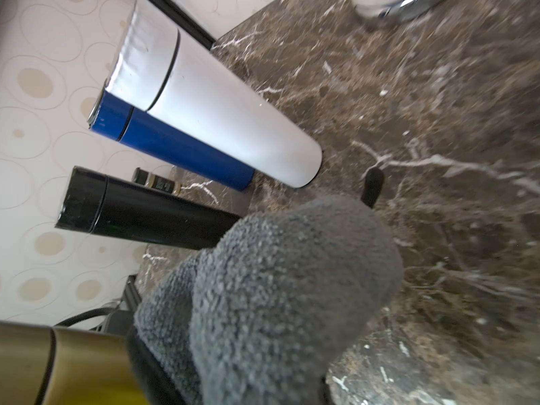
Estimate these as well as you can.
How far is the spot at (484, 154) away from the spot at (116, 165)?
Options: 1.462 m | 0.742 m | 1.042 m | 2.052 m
0.742 m
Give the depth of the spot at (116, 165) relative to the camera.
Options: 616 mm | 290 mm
616 mm
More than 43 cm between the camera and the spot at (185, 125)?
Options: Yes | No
No
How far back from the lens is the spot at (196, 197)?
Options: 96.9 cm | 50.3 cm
50.3 cm
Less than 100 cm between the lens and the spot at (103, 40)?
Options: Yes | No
Yes
